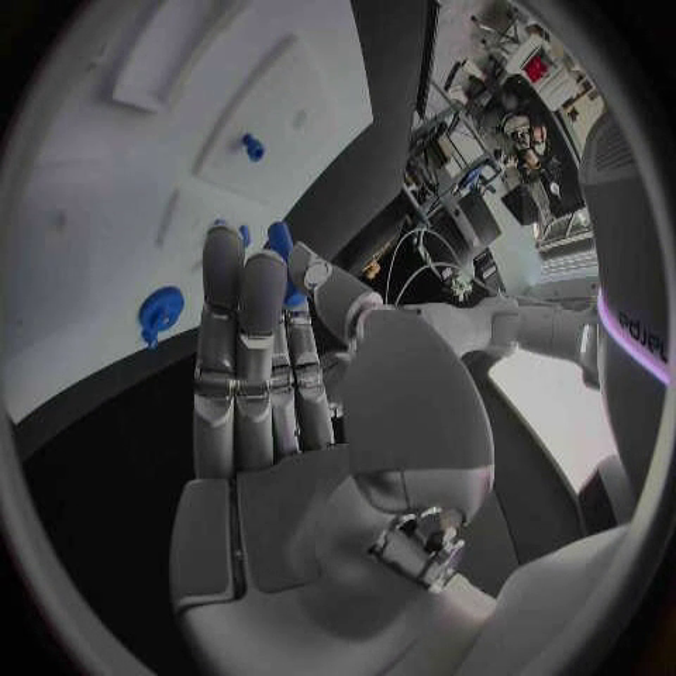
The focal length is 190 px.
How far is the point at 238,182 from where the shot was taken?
14.5cm

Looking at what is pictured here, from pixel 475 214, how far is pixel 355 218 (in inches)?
40.49

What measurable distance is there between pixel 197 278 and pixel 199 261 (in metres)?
0.029

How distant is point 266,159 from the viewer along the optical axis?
0.147 m

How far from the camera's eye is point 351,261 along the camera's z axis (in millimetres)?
1337

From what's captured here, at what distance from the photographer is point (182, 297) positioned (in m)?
0.192

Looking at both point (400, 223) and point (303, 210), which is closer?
point (303, 210)

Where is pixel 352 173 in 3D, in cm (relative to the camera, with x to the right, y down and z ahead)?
(3.5, -22.8, 28.1)

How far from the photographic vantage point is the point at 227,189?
0.142 m

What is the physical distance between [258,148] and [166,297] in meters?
0.165

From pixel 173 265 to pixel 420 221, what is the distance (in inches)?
51.48

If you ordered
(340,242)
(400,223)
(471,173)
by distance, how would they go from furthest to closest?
(400,223) > (471,173) > (340,242)

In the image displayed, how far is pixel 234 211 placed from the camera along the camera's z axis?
173 mm

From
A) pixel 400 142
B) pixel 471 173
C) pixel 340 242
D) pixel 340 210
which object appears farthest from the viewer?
pixel 471 173

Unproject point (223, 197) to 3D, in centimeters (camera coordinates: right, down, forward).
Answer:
(-10.7, -10.9, 14.6)

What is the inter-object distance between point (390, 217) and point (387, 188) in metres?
0.896

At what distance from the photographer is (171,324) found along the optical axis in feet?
0.625

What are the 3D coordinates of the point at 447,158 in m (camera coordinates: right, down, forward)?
(0.752, -0.938, 0.887)

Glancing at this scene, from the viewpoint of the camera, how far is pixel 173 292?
17.4cm

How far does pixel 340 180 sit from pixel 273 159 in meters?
0.158

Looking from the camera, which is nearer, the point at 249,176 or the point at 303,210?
the point at 249,176

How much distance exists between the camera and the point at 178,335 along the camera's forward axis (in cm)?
26.2

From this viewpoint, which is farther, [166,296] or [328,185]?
[328,185]
